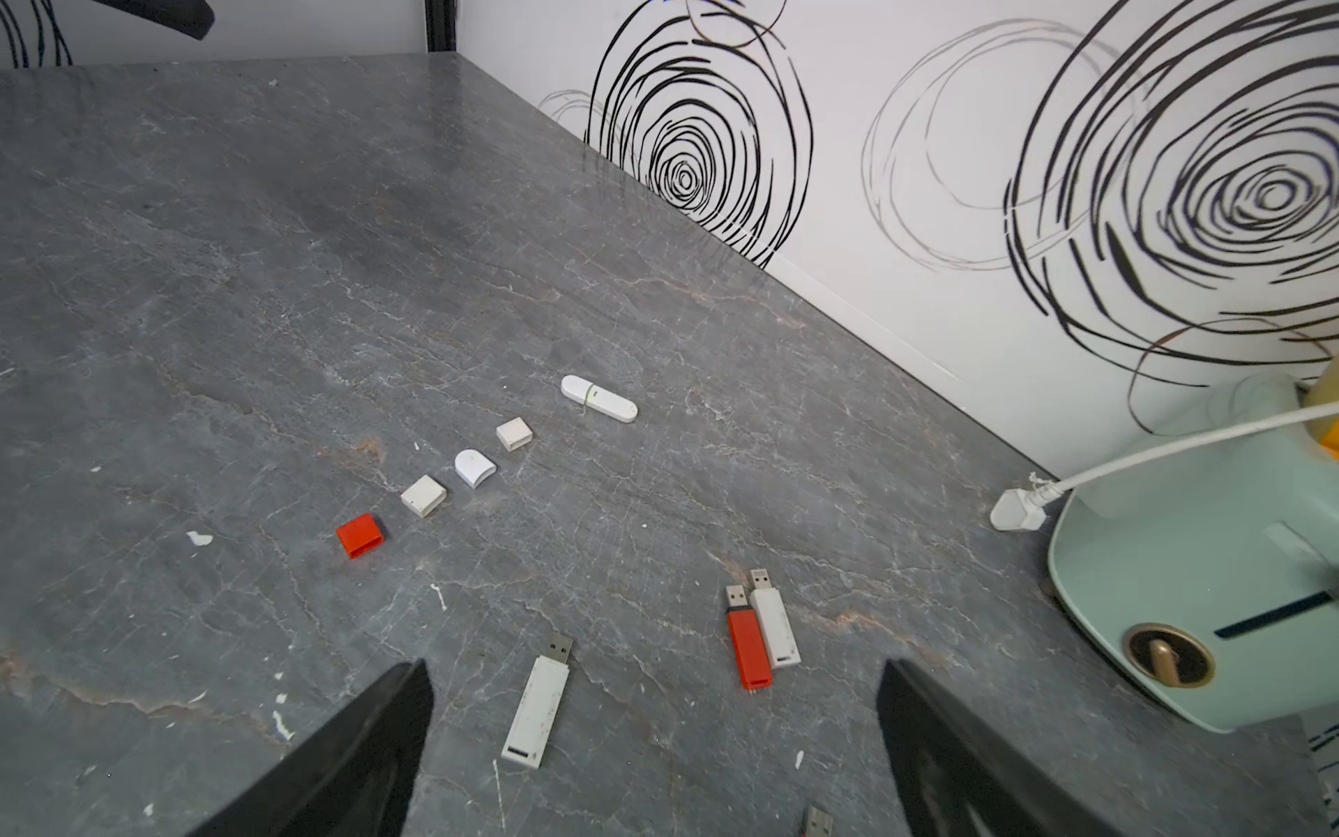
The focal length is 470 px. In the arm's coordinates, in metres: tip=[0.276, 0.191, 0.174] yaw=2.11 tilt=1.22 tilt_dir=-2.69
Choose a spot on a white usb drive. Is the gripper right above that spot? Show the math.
White usb drive: at (527, 739)
Spot straight below the gripper: (570, 791)
Offset right in the picture ≈ -0.022 m
Offset up in the picture ≈ 0.016 m
Picture right, in the arm's axes = (cos(yaw), sin(yaw)) = (cos(2.11), sin(2.11)) = (-0.513, 0.858)
Picture up, in the arm's axes = (-sin(yaw), cos(yaw)) = (-0.858, -0.513)
Move = offset right × picture right + offset up × picture up = -0.022 × (-0.513, 0.858) + 0.016 × (-0.858, -0.513) = (-0.002, -0.027) m
New position = tip + move = (0.276, 0.191) + (-0.002, -0.027) = (0.274, 0.164) m
Length of the move = √((-0.002)² + (-0.027)²) = 0.027 m
Lined up (within 0.02 m)? 0.027 ≥ 0.02, so no
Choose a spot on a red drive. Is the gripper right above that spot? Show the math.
Red drive: at (750, 652)
Spot straight below the gripper: (570, 791)
Offset right in the picture ≈ 0.094 m
Offset up in the picture ≈ 0.062 m
Picture right, in the arm's axes = (cos(yaw), sin(yaw)) = (cos(2.11), sin(2.11)) = (-0.513, 0.858)
Picture up, in the arm's axes = (-sin(yaw), cos(yaw)) = (-0.858, -0.513)
Move = offset right × picture right + offset up × picture up = 0.094 × (-0.513, 0.858) + 0.062 × (-0.858, -0.513) = (-0.101, 0.049) m
New position = tip + move = (0.276, 0.191) + (-0.101, 0.049) = (0.175, 0.240) m
Length of the move = √((-0.101)² + 0.049²) = 0.112 m
Lined up (within 0.02 m)? 0.112 ≥ 0.02, so no
